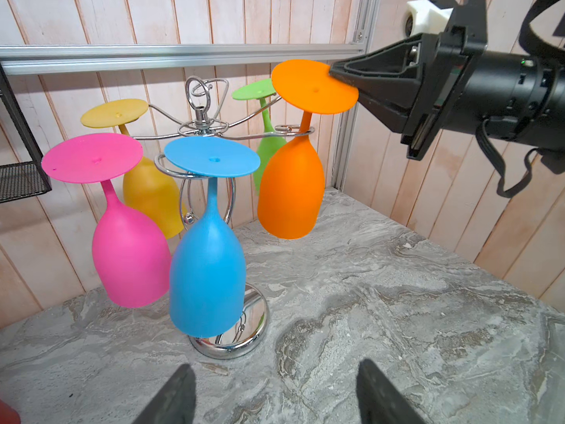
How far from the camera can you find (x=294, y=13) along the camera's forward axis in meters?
0.60

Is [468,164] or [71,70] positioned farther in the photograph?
[468,164]

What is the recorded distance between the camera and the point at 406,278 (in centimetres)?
57.4

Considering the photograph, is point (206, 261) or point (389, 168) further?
point (389, 168)

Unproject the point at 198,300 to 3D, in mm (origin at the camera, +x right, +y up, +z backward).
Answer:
(-78, -77, -237)

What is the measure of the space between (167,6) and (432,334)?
705 millimetres

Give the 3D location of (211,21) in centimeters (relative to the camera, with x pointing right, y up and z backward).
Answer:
(-13.4, 33.2, -50.6)

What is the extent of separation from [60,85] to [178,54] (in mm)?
183

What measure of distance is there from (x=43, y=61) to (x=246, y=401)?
516 mm

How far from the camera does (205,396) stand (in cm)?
36.5

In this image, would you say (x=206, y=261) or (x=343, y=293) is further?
(x=343, y=293)

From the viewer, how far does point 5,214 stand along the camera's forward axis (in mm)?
407

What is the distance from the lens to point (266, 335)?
0.45 metres

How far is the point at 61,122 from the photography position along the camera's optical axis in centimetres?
41.5

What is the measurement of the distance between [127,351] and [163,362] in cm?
6.5

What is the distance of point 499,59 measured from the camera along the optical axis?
0.661ft

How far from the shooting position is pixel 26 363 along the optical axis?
38.6cm
